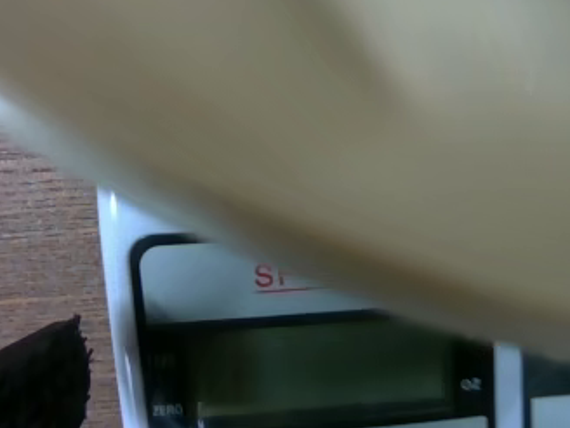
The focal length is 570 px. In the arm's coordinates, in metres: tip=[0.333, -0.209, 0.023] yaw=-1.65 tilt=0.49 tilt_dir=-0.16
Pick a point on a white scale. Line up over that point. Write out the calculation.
White scale: pixel (282, 381)
Spot straight below the gripper: (355, 336)
Error right in the image ≈ -0.014 m
Error up in the image ≈ -0.009 m
Image right, in the arm's axes = (cos(yaw), sin(yaw)) = (cos(-1.65), sin(-1.65)) = (-0.079, -0.997)
Image up, in the arm's axes = (-sin(yaw), cos(yaw)) = (0.997, -0.079)
Move = error right × image right + error up × image up = -0.014 × (-0.079, -0.997) + (-0.009) × (0.997, -0.079) = (-0.008, 0.015) m
Target = tip + move = (0.333, -0.209) + (-0.008, 0.015) = (0.325, -0.194) m
Length of the move = √((-0.008)² + 0.015²) = 0.017 m
Lined up before moving (within 0.02 m)? 0.017 < 0.02, so yes
